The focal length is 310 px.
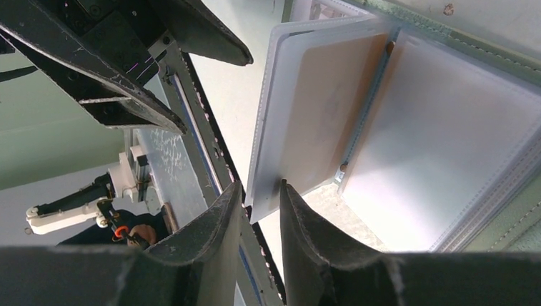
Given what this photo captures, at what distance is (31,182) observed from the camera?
1809mm

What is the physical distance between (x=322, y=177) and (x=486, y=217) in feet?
0.266

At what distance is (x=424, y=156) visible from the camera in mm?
132

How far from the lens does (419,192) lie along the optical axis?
0.137m

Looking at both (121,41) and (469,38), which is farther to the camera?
(121,41)

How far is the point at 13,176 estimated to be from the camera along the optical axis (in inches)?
66.67

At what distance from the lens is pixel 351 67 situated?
13.3cm

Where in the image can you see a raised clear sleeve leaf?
[316, 110]

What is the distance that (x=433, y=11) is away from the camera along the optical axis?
121 millimetres

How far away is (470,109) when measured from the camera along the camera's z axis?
112 mm

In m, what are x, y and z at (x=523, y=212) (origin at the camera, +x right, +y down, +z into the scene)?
(0.091, 0.022, 0.112)

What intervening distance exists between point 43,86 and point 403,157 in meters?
1.564

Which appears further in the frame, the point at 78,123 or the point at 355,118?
the point at 78,123

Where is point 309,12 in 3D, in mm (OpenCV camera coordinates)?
(21, -75, 164)

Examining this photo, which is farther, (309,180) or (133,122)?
(133,122)

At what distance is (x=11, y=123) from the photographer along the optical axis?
4.459ft

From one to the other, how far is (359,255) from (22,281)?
0.196 feet
